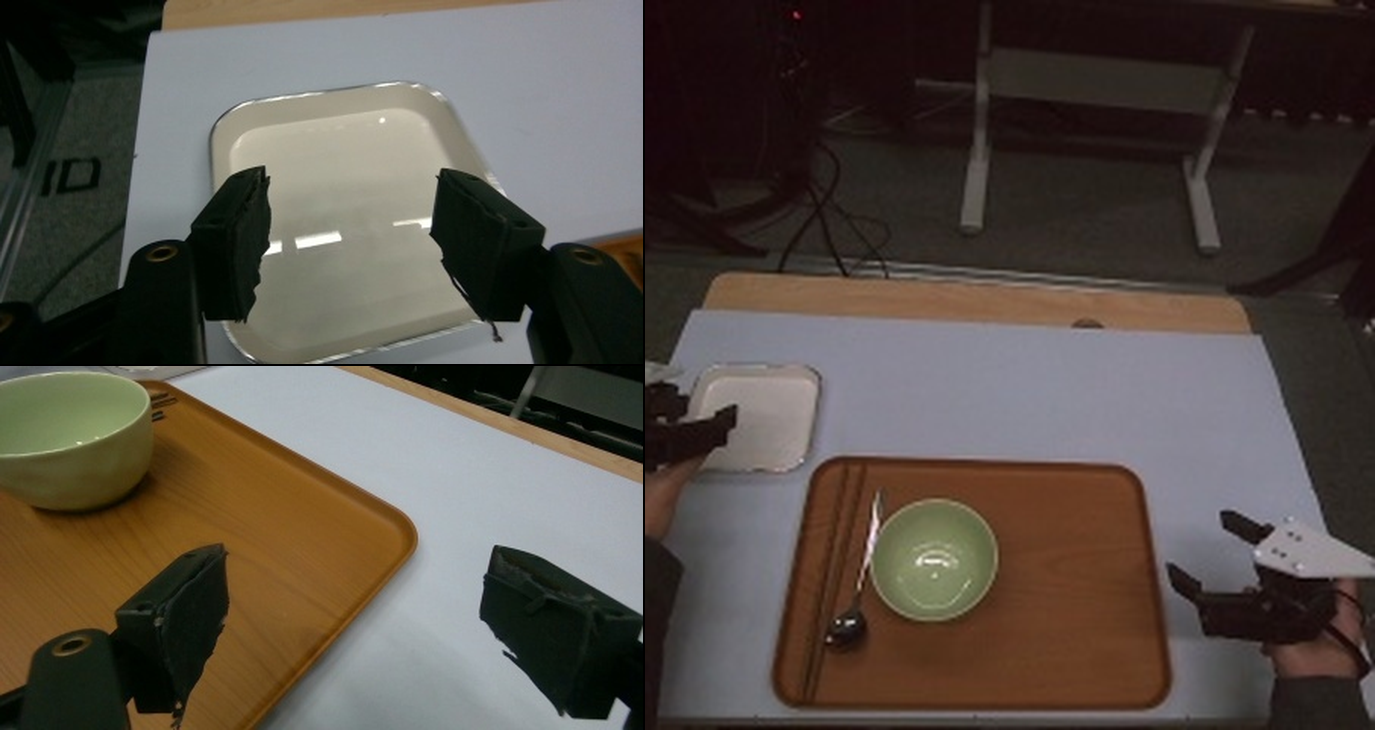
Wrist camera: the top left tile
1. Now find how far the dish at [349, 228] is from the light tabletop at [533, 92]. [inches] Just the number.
7.2
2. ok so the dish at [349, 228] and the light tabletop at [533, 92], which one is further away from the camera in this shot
light tabletop
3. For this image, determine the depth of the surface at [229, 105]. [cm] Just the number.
22.7
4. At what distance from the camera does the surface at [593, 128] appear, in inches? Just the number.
9.0
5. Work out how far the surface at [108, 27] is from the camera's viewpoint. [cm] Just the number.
103.6
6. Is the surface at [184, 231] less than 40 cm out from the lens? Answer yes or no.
yes
